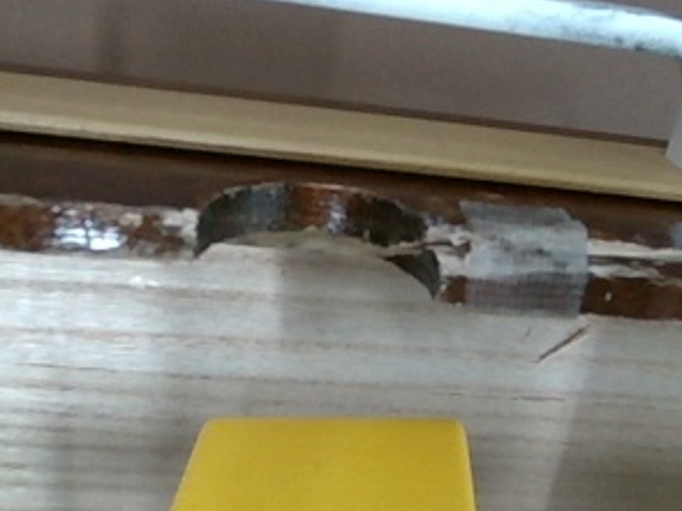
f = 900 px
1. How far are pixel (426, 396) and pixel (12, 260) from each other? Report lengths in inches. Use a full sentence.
As the crow flies, pixel (426, 396) to pixel (12, 260) is 4.3 in.
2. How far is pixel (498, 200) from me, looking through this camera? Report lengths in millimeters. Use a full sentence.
Along the camera's viewing axis, pixel (498, 200) is 160 mm out.
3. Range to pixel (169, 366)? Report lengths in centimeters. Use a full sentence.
In camera coordinates, pixel (169, 366) has a depth of 22.4 cm.
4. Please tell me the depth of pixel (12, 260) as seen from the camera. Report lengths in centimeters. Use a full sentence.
Pixel (12, 260) lies at roughly 20.8 cm from the camera.
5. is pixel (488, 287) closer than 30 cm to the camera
yes
